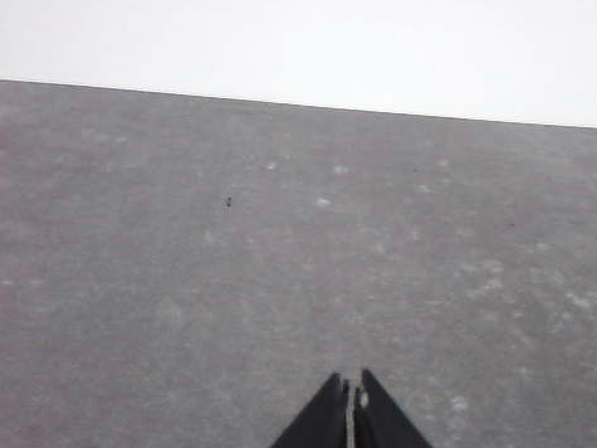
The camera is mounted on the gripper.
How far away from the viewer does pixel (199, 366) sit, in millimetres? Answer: 303
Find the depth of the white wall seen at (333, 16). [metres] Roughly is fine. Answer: 0.66
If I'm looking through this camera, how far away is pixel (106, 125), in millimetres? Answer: 609
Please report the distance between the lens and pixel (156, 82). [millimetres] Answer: 706
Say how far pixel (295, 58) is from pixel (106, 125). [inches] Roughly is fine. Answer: 9
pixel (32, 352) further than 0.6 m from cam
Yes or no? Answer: no
